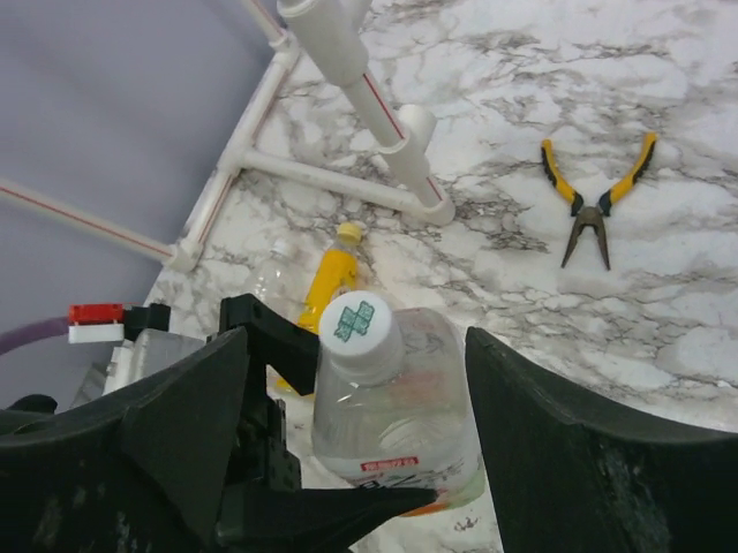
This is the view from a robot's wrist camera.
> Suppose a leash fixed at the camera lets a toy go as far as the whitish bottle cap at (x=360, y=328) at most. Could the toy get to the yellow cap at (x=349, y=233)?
no
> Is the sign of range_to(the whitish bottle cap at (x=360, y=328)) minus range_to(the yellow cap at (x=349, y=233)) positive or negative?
negative
